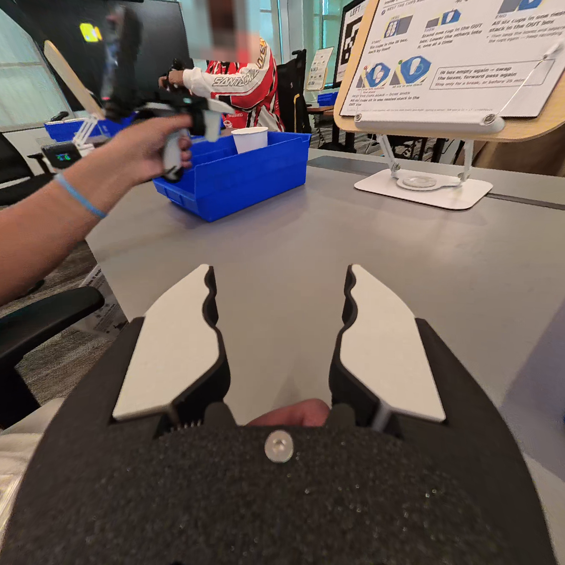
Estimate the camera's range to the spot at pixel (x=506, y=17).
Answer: 0.301 metres
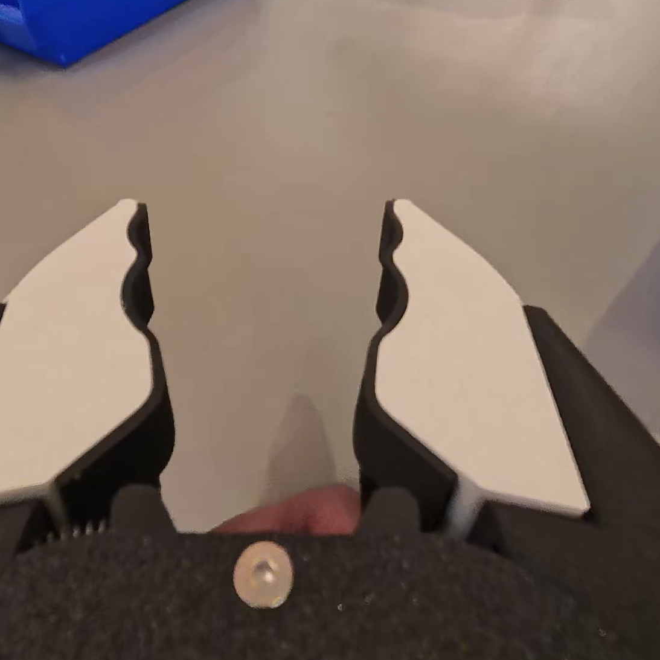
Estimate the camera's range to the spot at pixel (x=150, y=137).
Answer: 0.309 metres
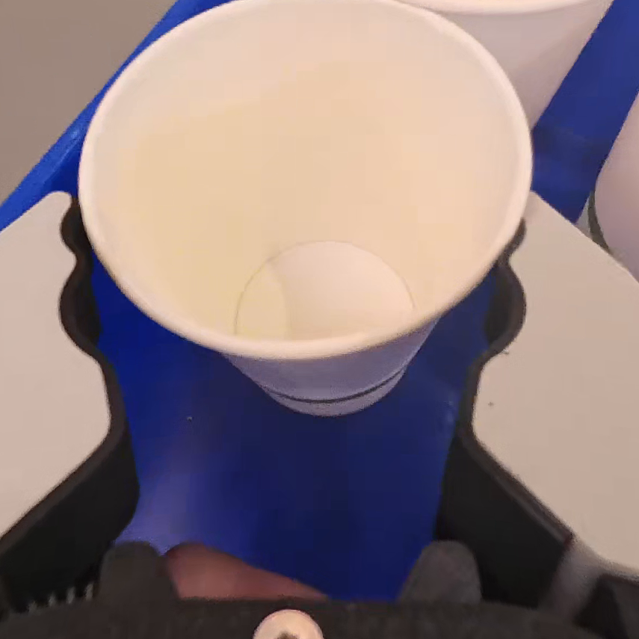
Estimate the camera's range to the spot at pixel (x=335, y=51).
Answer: 0.133 metres
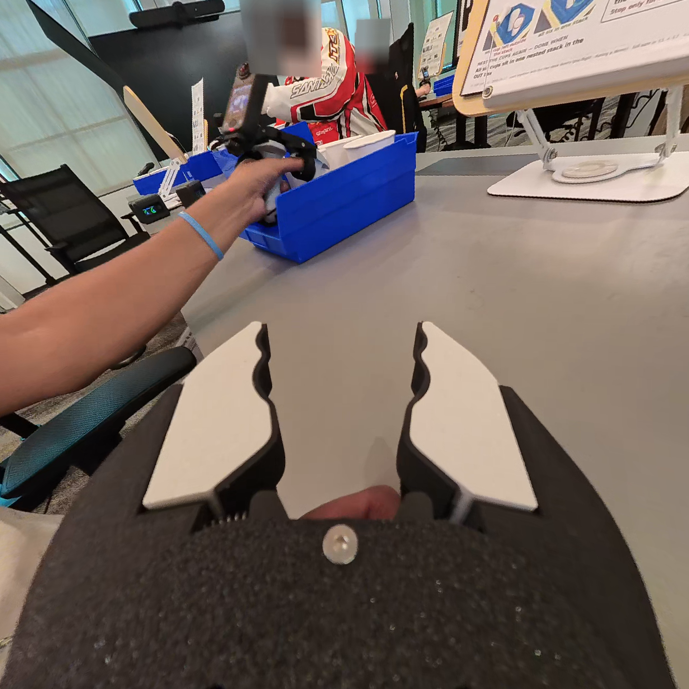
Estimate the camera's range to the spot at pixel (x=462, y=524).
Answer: 0.065 metres
